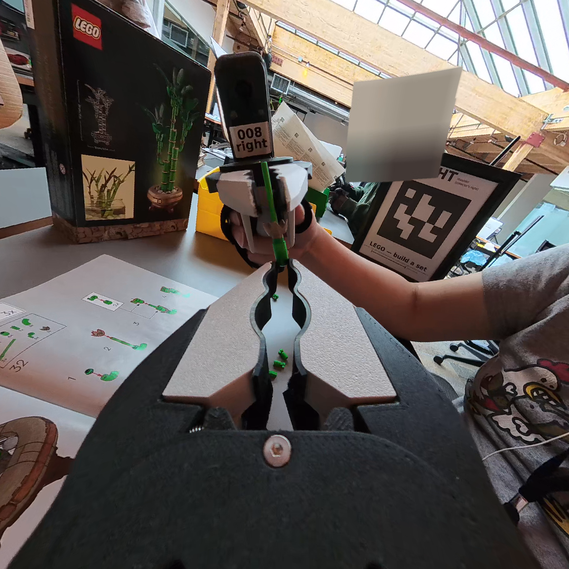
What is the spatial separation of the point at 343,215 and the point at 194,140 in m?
0.801

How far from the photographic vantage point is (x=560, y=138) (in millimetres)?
4736

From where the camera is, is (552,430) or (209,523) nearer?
(209,523)

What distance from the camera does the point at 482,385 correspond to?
0.316 metres

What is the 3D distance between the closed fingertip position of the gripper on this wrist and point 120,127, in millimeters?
315

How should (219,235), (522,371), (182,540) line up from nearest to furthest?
(182,540) → (522,371) → (219,235)

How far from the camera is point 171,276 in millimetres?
351

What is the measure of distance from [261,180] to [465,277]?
340 mm

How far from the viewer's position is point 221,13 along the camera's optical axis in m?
4.572

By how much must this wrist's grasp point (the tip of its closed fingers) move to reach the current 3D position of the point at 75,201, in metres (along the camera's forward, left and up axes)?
(0.152, 0.266, 0.092)

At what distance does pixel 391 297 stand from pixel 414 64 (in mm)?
6665

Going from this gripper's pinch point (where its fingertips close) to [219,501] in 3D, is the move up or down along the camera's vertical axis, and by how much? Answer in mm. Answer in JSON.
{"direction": "down", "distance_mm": 54}

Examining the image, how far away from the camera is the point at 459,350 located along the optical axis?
6.714 feet

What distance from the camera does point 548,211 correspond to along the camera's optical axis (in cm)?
479.3

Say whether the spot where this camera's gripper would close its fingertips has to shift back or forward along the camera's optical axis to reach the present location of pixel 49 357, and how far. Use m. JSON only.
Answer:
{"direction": "forward", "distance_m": 0.045}

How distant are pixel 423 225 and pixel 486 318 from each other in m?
0.330

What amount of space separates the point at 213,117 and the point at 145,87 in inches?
156.08

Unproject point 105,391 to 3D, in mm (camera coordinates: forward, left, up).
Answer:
(193, 145, -87)

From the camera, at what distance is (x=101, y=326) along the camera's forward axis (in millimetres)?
243

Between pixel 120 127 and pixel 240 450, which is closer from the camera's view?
pixel 240 450

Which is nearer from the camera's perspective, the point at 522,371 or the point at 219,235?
the point at 522,371

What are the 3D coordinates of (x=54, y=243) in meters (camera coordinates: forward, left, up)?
(0.318, 0.307, 0.055)

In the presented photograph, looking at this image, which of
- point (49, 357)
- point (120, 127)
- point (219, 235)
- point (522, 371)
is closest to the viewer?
point (49, 357)

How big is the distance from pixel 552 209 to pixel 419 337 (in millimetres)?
6883

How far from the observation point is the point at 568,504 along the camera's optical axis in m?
0.216

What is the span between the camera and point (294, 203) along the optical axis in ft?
0.455

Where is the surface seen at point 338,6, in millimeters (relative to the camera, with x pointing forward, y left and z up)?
(4605, -1049, 5359)
